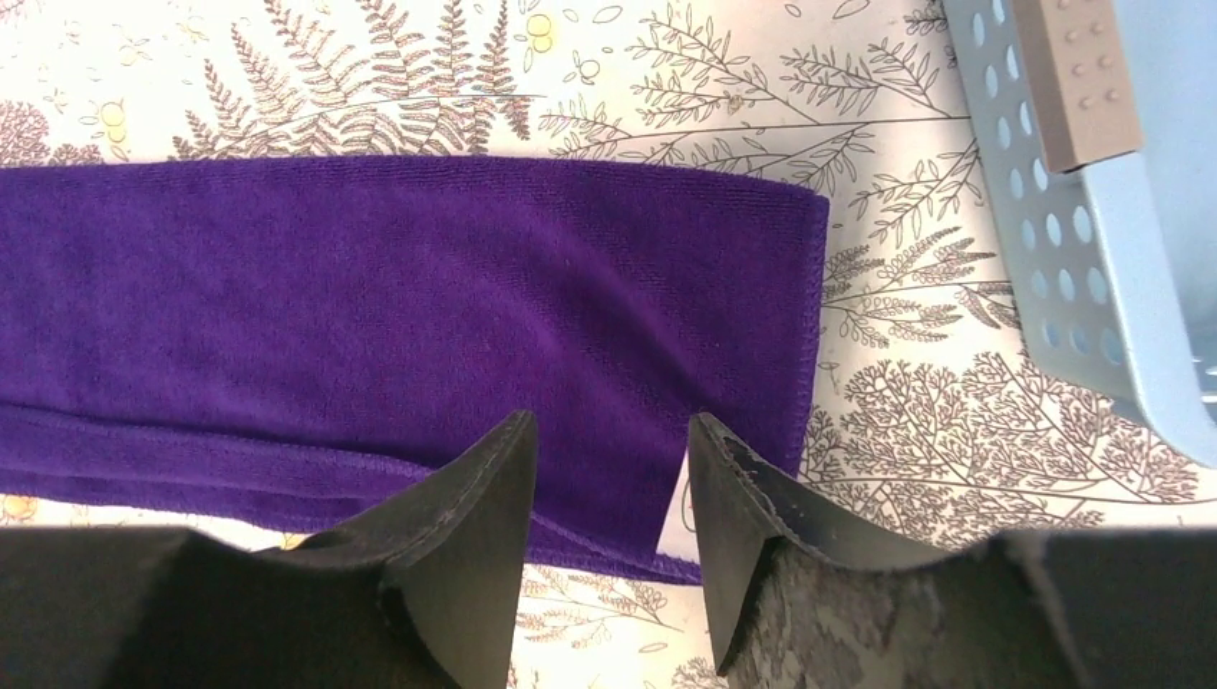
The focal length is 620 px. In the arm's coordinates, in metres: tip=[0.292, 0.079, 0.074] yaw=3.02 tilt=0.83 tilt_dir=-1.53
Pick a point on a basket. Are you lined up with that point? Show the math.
Basket: pixel (1092, 96)
Where the gripper would land if lowered vertically: (646, 391)
Error right in the picture ≈ 0.095 m
Error up in the picture ≈ 0.067 m
Picture right, in the arm's axes = (cos(yaw), sin(yaw)) = (cos(3.02), sin(3.02)) = (-0.993, 0.121)
Picture up, in the arm's axes = (-sin(yaw), cos(yaw)) = (-0.121, -0.993)
Move = error right × picture right + error up × picture up = 0.095 × (-0.993, 0.121) + 0.067 × (-0.121, -0.993) = (-0.102, -0.055) m
New position = tip + move = (0.292, 0.079) + (-0.102, -0.055) = (0.190, 0.024) m
Length of the move = √((-0.102)² + (-0.055)²) = 0.116 m
Lined up (within 0.02 m)? 0.116 ≥ 0.02, so no
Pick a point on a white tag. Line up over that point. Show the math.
White tag: pixel (678, 537)
Where the gripper would land if lowered vertically: (646, 391)
Error right in the picture ≈ 0.011 m
Error up in the picture ≈ -0.050 m
Picture right, in the arm's axes = (cos(yaw), sin(yaw)) = (cos(3.02), sin(3.02)) = (-0.993, 0.121)
Picture up, in the arm's axes = (-sin(yaw), cos(yaw)) = (-0.121, -0.993)
Move = error right × picture right + error up × picture up = 0.011 × (-0.993, 0.121) + (-0.050) × (-0.121, -0.993) = (-0.005, 0.051) m
New position = tip + move = (0.292, 0.079) + (-0.005, 0.051) = (0.287, 0.130) m
Length of the move = √((-0.005)² + 0.051²) = 0.051 m
Lined up before moving (within 0.02 m)? 0.051 ≥ 0.02, so no
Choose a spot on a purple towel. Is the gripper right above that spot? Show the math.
Purple towel: pixel (284, 322)
Where the gripper would land if lowered vertically: (646, 391)
Error right in the picture ≈ -0.140 m
Error up in the picture ≈ 0.023 m
Picture right, in the arm's axes = (cos(yaw), sin(yaw)) = (cos(3.02), sin(3.02)) = (-0.993, 0.121)
Picture up, in the arm's axes = (-sin(yaw), cos(yaw)) = (-0.121, -0.993)
Move = error right × picture right + error up × picture up = -0.140 × (-0.993, 0.121) + 0.023 × (-0.121, -0.993) = (0.136, -0.040) m
New position = tip + move = (0.292, 0.079) + (0.136, -0.040) = (0.428, 0.039) m
Length of the move = √(0.136² + (-0.040)²) = 0.142 m
Lined up (within 0.02 m)? 0.142 ≥ 0.02, so no
